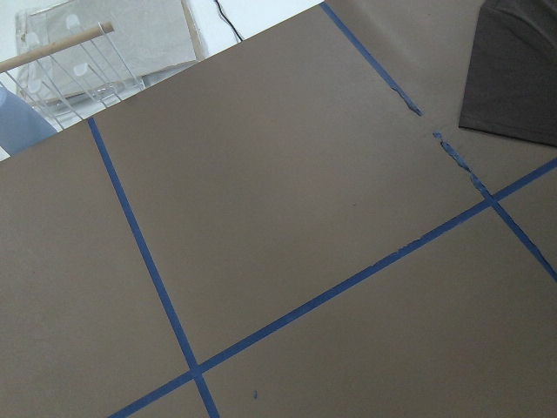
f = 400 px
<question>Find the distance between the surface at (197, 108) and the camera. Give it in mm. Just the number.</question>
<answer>591</answer>
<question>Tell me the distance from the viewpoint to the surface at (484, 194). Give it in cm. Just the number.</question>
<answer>49.7</answer>
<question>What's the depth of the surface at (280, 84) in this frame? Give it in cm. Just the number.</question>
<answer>59.1</answer>
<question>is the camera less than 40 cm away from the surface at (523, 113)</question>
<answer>no</answer>
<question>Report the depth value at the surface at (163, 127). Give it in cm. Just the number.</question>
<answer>58.3</answer>
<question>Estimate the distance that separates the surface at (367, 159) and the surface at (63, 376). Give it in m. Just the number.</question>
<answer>0.453</answer>
